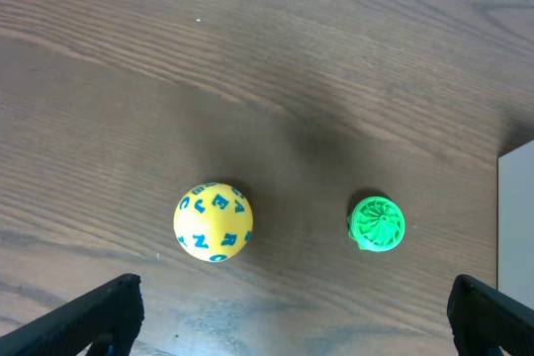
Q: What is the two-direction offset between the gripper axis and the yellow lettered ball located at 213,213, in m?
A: left 0.059 meters and down 0.061 meters
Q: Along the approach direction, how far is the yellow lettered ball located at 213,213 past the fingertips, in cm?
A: 14.0 centimeters
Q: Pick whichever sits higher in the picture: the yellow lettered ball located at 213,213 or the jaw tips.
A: the yellow lettered ball located at 213,213
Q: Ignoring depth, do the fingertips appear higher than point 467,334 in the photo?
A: yes
